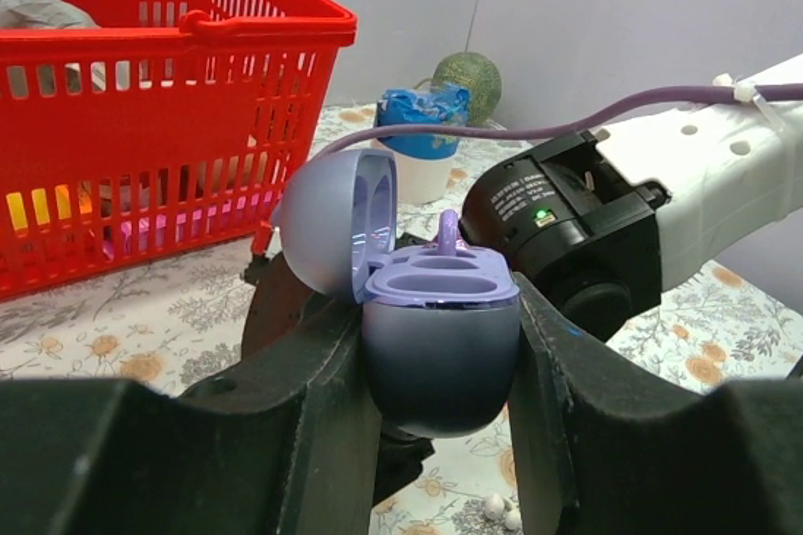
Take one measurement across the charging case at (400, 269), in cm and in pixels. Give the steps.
Actual size ≈ 5.2 cm
Edges: (330, 155), (493, 419)
Size in the image = sqrt((493 - 330)^2 + (419 - 155)^2) = 310 px
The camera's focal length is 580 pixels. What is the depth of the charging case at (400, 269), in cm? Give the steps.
Depth = focal length * actual size / size in the image = 580 * 5.2 / 310 = 9.7 cm
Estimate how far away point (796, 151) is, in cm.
23.1
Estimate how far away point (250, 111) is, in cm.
49.8
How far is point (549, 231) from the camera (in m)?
0.220
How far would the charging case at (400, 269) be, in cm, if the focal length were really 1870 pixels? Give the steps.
Depth = focal length * actual size / size in the image = 1870 * 5.2 / 310 = 31.4 cm
